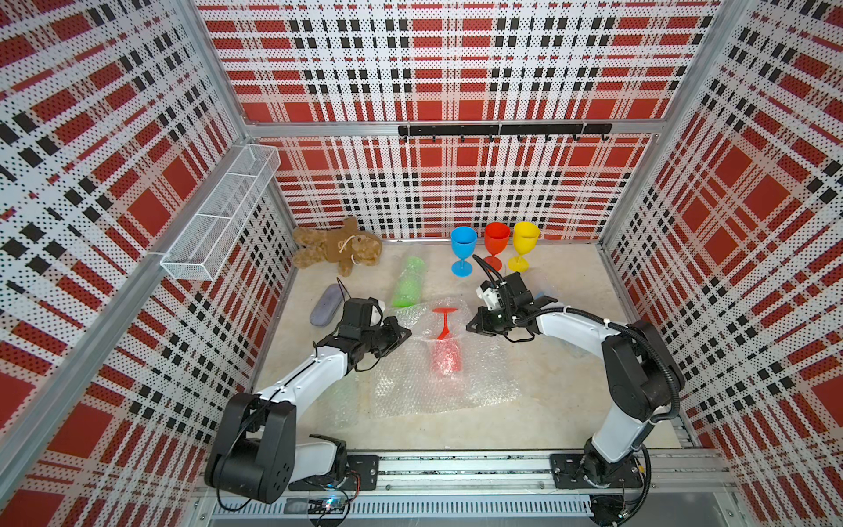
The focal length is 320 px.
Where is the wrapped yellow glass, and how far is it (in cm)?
(524, 243), 105.3 cm
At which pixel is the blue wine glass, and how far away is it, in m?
(462, 268), 1.146 m
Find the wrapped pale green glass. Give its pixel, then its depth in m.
(343, 396), 0.787 m
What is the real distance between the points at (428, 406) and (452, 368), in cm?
11.7
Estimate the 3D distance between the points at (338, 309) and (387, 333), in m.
0.325
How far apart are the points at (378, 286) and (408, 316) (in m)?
0.263
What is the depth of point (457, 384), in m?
0.875
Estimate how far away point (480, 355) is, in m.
0.913
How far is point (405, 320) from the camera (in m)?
0.885
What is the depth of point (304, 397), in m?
0.498
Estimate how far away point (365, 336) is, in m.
0.735
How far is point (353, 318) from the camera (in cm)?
69.2
